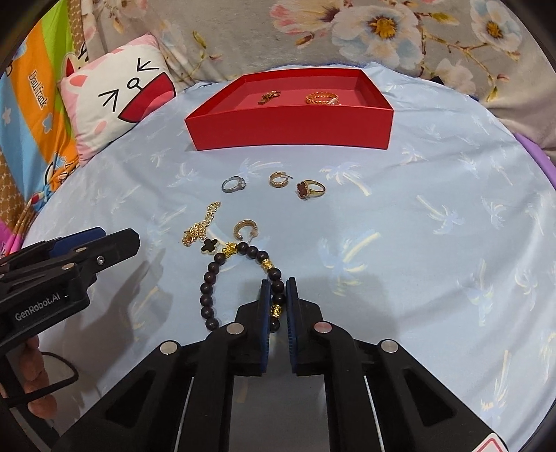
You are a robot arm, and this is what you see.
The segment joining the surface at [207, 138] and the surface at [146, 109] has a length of 15.7 inches.
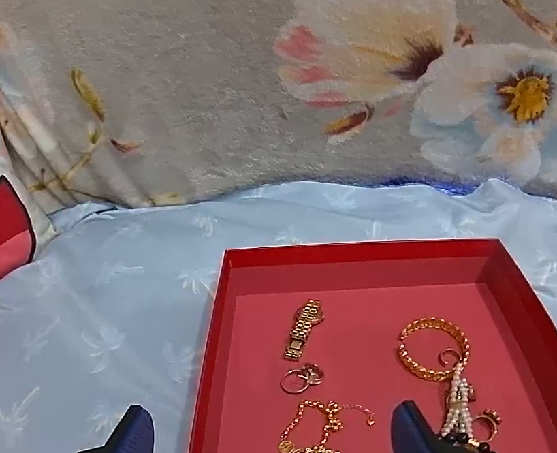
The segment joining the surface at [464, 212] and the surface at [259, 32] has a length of 10.6 inches.
